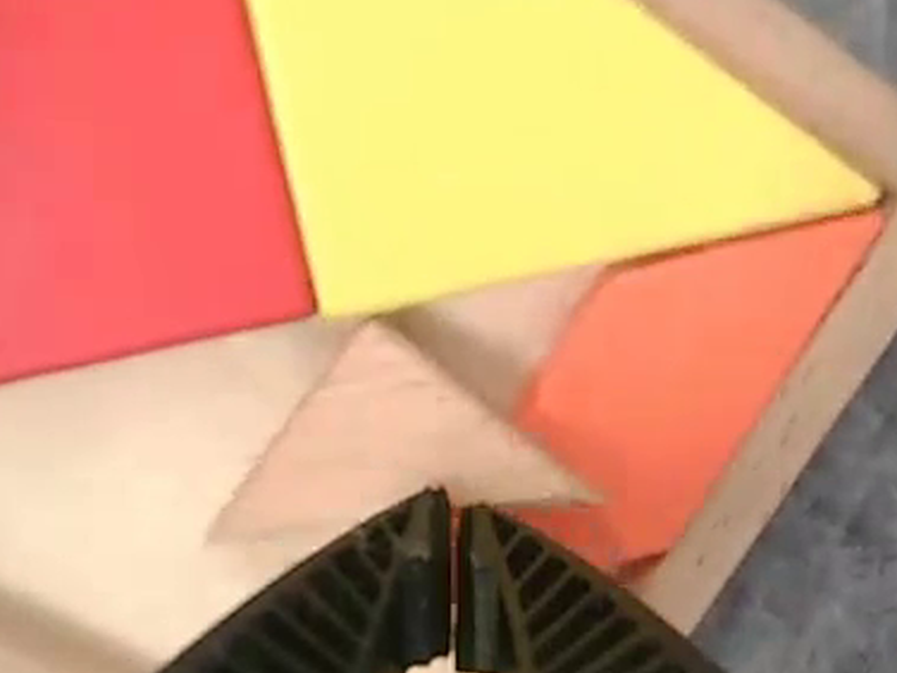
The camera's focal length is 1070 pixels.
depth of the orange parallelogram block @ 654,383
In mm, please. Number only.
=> 132
